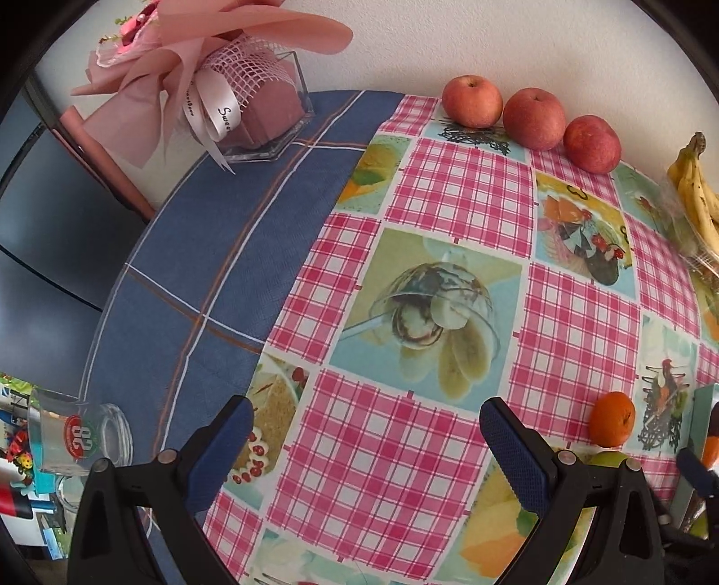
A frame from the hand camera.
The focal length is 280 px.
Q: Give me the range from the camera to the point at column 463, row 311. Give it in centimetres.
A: About 18.3 centimeters
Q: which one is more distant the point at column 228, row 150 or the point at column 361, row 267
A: The point at column 228, row 150
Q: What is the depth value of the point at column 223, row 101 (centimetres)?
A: About 15.5 centimeters
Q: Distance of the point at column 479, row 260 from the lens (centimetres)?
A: About 19.2 centimeters
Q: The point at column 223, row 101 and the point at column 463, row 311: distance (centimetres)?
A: About 25.8 centimeters
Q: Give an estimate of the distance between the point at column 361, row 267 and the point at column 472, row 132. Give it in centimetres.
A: About 22.0 centimeters
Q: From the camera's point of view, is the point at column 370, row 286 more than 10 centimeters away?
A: Yep
